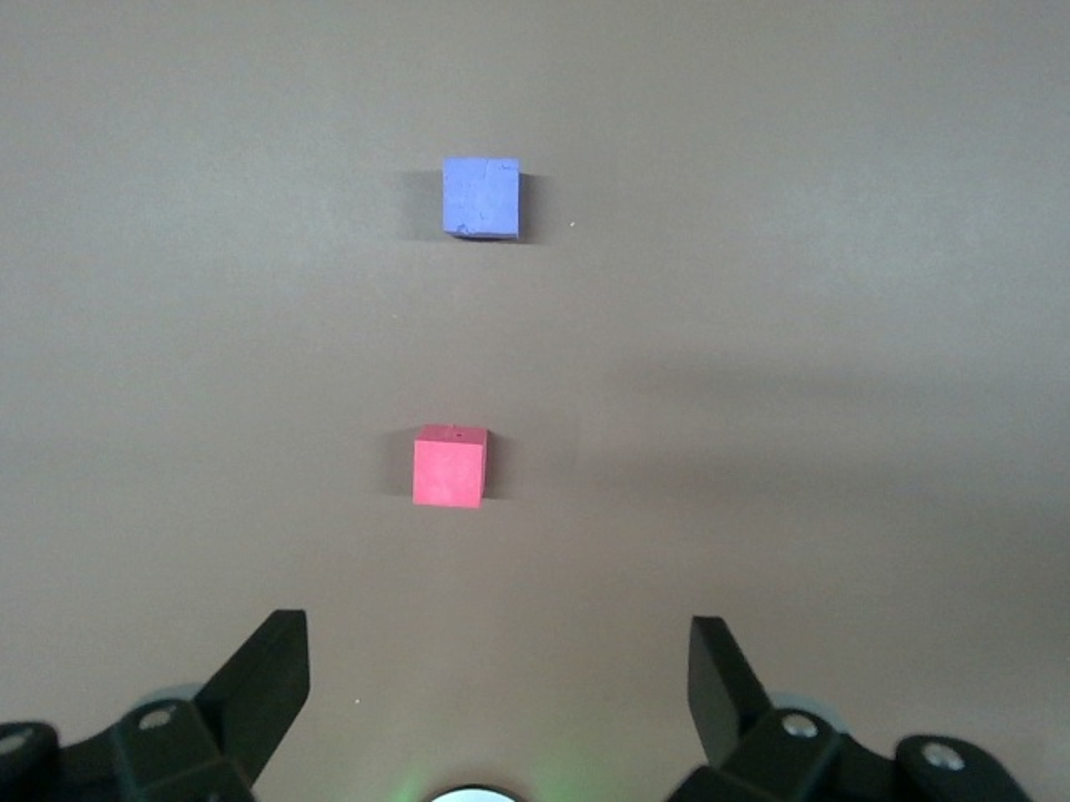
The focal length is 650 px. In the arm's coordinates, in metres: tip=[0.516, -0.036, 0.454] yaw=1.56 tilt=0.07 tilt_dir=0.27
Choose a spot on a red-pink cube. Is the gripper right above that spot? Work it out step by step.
Red-pink cube: pixel (452, 465)
Spot straight below the gripper: (520, 400)
Offset right in the image ≈ -0.060 m
Offset up in the image ≈ -0.049 m
Image right, in the arm's axes = (cos(yaw), sin(yaw)) = (cos(1.56), sin(1.56)) = (0.011, 1.000)
Image up, in the arm's axes = (-sin(yaw), cos(yaw)) = (-1.000, 0.011)
Move = offset right × image right + offset up × image up = -0.060 × (0.011, 1.000) + (-0.049) × (-1.000, 0.011) = (0.048, -0.061) m
Goal = tip + move = (0.516, -0.036) + (0.048, -0.061) = (0.564, -0.097) m
Distance to move = √(0.048² + (-0.061)²) = 0.078 m
Lined up (within 0.02 m)? 0.078 ≥ 0.02, so no
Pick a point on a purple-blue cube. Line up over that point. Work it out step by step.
Purple-blue cube: pixel (482, 199)
Spot straight below the gripper: (520, 400)
Offset right in the image ≈ -0.027 m
Offset up in the image ≈ 0.176 m
Image right, in the arm's axes = (cos(yaw), sin(yaw)) = (cos(1.56), sin(1.56)) = (0.011, 1.000)
Image up, in the arm's axes = (-sin(yaw), cos(yaw)) = (-1.000, 0.011)
Move = offset right × image right + offset up × image up = -0.027 × (0.011, 1.000) + 0.176 × (-1.000, 0.011) = (-0.176, -0.025) m
Goal = tip + move = (0.516, -0.036) + (-0.176, -0.025) = (0.340, -0.061) m
Distance to move = √((-0.176)² + (-0.025)²) = 0.178 m
Lined up to begin with (within 0.02 m)? 0.178 ≥ 0.02, so no
